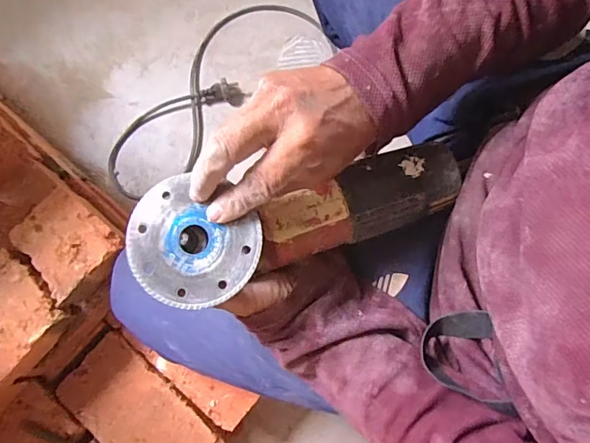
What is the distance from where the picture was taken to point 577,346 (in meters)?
0.211

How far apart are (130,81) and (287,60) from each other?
25.3 centimetres

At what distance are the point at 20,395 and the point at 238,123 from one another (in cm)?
48.6

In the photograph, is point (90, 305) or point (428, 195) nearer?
point (428, 195)

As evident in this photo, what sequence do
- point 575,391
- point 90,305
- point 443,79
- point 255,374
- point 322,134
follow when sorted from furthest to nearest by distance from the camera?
point 90,305 → point 255,374 → point 443,79 → point 322,134 → point 575,391

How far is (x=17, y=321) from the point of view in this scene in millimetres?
479

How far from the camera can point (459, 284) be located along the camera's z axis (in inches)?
13.80

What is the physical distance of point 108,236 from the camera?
1.631ft

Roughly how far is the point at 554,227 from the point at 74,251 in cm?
44.8

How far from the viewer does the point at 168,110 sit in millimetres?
722

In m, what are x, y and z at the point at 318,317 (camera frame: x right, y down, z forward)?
(0.018, 0.073, 0.350)

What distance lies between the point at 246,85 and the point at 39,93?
0.330 m

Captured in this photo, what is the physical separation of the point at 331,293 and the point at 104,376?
0.358 meters

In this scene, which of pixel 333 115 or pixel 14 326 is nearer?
pixel 333 115

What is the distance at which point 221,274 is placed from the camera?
30.3 centimetres

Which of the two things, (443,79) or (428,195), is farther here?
(428,195)

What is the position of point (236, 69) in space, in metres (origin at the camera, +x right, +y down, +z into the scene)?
(-0.094, -0.243, 0.732)

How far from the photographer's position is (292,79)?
290 mm

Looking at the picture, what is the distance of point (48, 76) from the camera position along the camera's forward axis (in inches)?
28.97

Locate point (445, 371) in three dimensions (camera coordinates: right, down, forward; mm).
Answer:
(117, 116, 356)

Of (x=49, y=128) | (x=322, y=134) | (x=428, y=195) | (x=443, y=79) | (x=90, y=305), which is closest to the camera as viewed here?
(x=322, y=134)

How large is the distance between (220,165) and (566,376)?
21.0 cm

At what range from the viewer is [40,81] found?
734 millimetres
